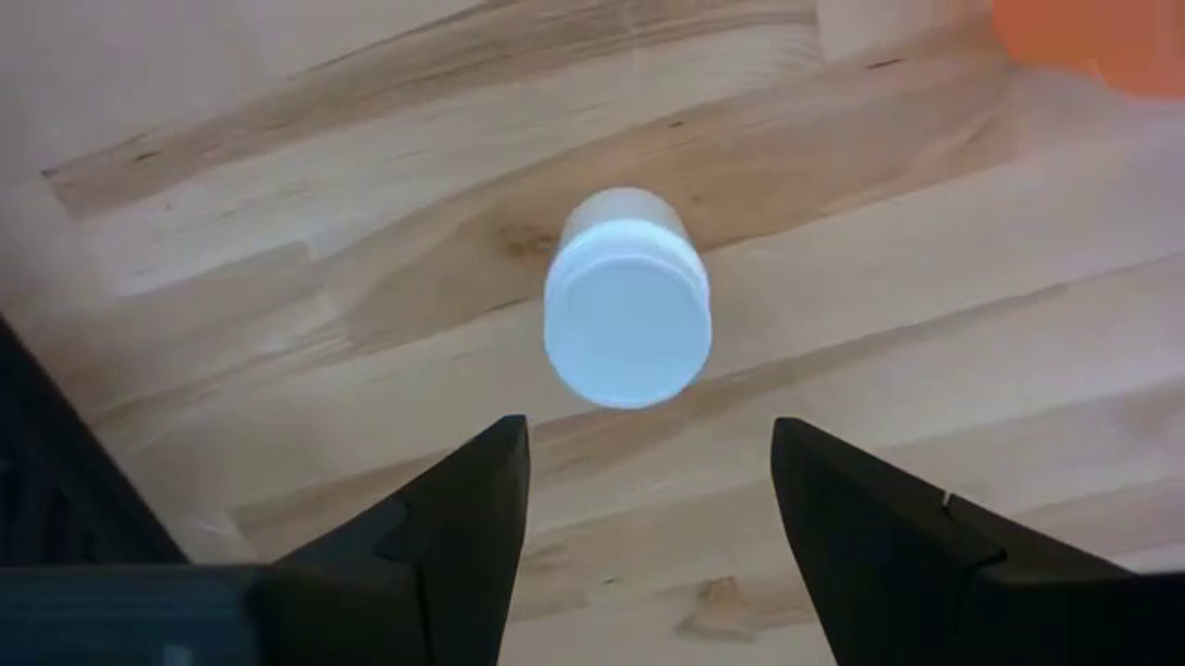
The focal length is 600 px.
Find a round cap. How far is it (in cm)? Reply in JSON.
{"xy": [626, 315], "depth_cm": 12.6}
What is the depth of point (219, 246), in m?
0.194
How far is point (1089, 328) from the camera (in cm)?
19.8
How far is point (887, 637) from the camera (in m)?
0.071
